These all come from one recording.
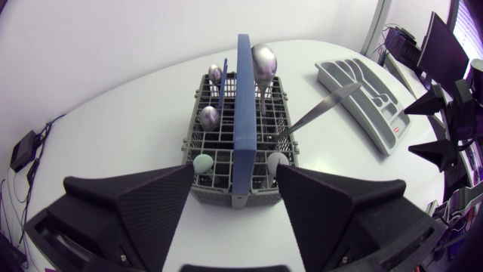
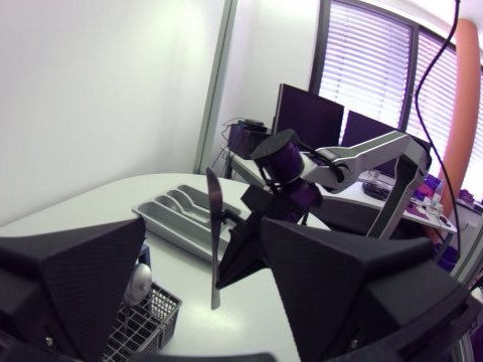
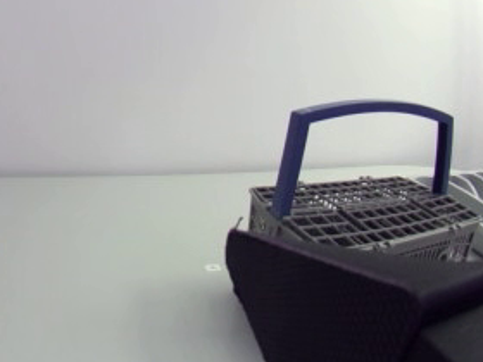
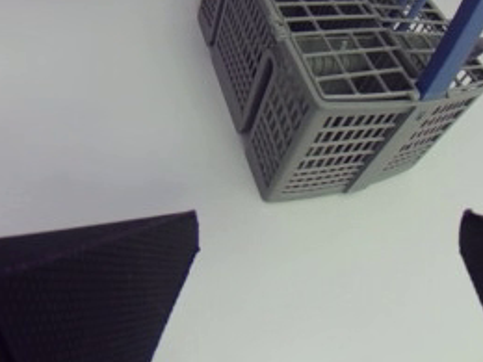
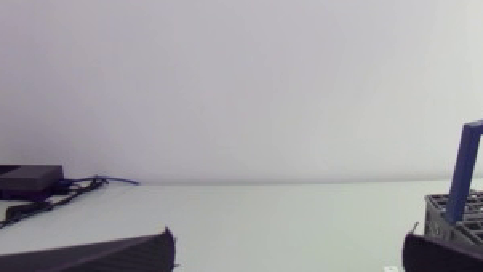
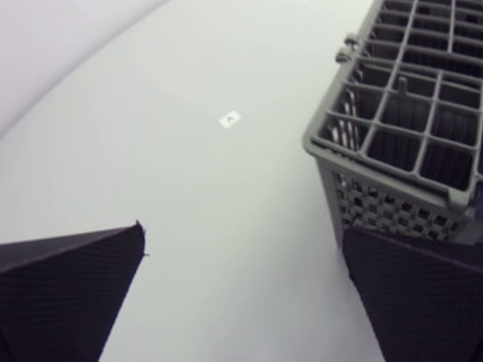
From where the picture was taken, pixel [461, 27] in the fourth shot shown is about 18 cm away.
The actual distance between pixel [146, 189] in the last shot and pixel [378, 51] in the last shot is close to 23 cm.
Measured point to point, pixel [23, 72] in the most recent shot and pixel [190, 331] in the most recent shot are 54 cm apart.
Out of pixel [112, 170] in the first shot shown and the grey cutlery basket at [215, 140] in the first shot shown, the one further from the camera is pixel [112, 170] in the first shot shown.
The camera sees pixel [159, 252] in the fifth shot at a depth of 9 cm.
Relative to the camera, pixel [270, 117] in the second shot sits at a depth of 220 cm.
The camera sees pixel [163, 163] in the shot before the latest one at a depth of 83 cm.
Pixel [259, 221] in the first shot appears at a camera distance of 26 cm.
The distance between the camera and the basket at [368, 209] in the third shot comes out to 36 cm.
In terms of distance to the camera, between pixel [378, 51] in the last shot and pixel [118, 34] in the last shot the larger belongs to pixel [118, 34] in the last shot.
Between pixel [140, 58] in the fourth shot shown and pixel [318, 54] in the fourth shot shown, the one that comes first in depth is pixel [318, 54] in the fourth shot shown.
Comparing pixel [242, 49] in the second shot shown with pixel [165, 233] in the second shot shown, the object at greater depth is pixel [242, 49] in the second shot shown.
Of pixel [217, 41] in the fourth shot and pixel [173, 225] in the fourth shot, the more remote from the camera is pixel [217, 41] in the fourth shot.
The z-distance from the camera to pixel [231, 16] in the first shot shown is 52 cm.
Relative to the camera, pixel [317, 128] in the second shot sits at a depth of 150 cm.
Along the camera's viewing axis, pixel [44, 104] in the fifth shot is 84 cm out.
